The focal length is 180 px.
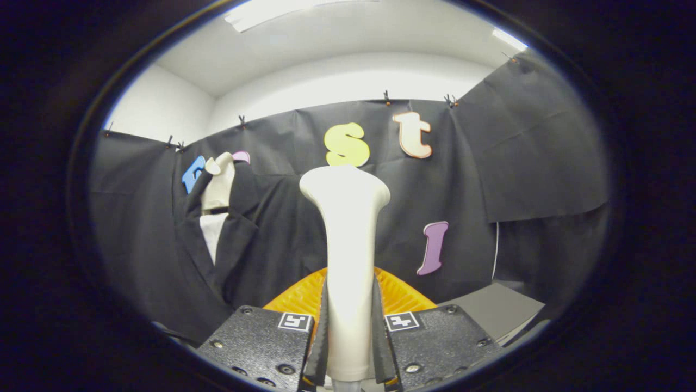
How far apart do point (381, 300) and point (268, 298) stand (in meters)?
0.241

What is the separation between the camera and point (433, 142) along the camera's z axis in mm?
710

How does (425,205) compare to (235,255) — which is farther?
(425,205)

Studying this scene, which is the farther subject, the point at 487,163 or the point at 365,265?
the point at 487,163

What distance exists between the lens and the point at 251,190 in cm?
28.5

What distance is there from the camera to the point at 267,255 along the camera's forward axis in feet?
0.796

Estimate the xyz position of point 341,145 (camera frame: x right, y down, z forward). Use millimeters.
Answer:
(-49, -257, 724)

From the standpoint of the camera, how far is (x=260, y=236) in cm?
25.1

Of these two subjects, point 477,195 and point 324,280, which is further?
point 477,195

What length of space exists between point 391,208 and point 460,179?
0.375 metres

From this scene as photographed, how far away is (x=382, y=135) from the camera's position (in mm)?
726

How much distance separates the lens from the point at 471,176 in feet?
2.225

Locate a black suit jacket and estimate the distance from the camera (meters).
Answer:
(228, 239), 0.231 meters

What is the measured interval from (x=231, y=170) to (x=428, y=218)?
2.357 feet

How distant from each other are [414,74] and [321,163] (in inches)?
34.01

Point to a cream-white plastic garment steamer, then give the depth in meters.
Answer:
(348, 261), 0.110 meters

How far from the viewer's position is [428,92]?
0.732m

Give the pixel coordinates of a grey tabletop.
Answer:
(495, 310)

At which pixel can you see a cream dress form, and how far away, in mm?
(220, 185), 289 mm

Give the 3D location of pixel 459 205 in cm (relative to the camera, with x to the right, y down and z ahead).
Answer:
(48.5, 4.0, 69.7)

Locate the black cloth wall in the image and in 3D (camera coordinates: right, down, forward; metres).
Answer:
[489, 179], at (0.615, -0.093, 0.606)

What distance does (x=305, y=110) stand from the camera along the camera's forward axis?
74.9 cm
